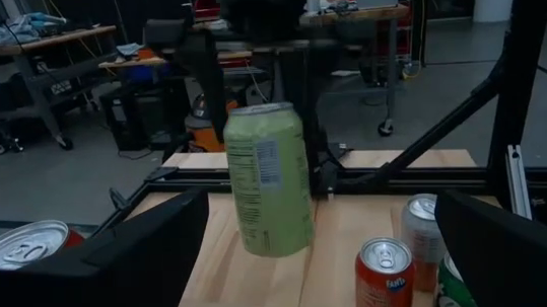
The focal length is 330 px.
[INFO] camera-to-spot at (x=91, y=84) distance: 12.2 feet
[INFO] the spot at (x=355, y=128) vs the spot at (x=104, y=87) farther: The spot at (x=104, y=87)
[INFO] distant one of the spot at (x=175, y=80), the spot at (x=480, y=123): The spot at (x=175, y=80)
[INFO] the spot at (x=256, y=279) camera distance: 1.6 feet
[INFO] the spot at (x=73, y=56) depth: 11.4 feet
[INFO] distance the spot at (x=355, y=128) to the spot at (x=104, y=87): 9.6 feet
